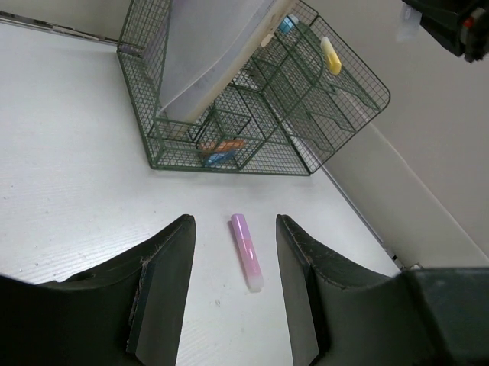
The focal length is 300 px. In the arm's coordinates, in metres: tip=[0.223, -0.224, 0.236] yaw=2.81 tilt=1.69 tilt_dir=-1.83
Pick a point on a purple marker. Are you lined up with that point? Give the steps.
Purple marker: at (241, 232)
Where the gripper would land if lowered straight down: (115, 354)
Error right in the picture ≈ 0.126 m
Error up in the picture ≈ 0.186 m
Picture right, in the arm's axes = (cos(yaw), sin(yaw)) = (cos(2.81), sin(2.81)) = (-0.946, 0.326)
Picture up, in the arm's axes = (-sin(yaw), cos(yaw)) = (-0.326, -0.946)
Move = error right · picture right + error up · picture up = 0.126 · (-0.946, 0.326) + 0.186 · (-0.326, -0.946) = (-0.180, -0.135) m
Goal = tip + move = (0.223, -0.224) + (-0.180, -0.135) = (0.043, -0.359) m
Length of the move = √((-0.180)² + (-0.135)²) = 0.225 m
Lined up (within 0.02 m)? 0.225 ≥ 0.02, so no
